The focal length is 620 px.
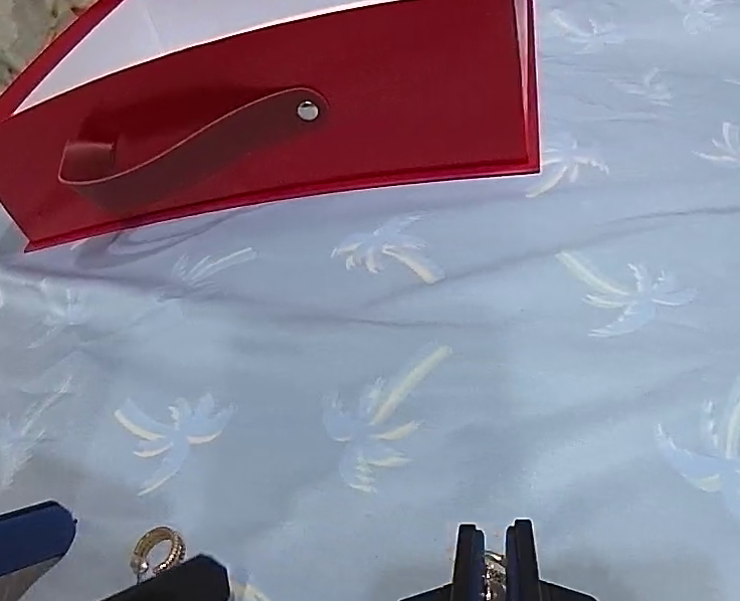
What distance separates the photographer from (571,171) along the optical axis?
0.27 metres

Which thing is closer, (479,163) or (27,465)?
(27,465)

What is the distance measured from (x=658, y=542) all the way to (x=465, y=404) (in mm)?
72

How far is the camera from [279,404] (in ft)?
0.68

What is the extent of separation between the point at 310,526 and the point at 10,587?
0.12m

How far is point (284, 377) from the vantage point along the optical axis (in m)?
0.22

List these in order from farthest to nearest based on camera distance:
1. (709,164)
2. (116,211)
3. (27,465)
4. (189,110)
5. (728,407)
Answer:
(116,211)
(189,110)
(709,164)
(27,465)
(728,407)

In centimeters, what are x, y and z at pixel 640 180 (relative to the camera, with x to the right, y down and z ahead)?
(11.7, -5.6, 25.5)

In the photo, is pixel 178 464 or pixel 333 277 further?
pixel 333 277

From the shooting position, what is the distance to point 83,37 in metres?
0.42

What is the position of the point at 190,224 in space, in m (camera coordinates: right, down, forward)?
(-0.095, -0.041, 0.317)

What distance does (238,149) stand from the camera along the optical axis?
0.28 meters

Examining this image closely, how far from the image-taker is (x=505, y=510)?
156 mm

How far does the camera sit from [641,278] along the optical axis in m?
0.21

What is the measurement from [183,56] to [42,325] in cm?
14.7

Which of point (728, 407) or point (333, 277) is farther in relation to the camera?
point (333, 277)

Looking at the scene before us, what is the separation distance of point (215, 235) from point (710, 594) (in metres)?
0.26

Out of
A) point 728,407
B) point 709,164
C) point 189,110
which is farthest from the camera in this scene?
point 189,110

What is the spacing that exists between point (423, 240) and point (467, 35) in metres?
0.09

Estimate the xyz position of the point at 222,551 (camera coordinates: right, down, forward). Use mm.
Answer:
(-46, 71, 169)

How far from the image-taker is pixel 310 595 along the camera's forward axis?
0.15 meters

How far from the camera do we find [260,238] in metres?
0.29

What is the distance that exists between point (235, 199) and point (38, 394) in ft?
0.46
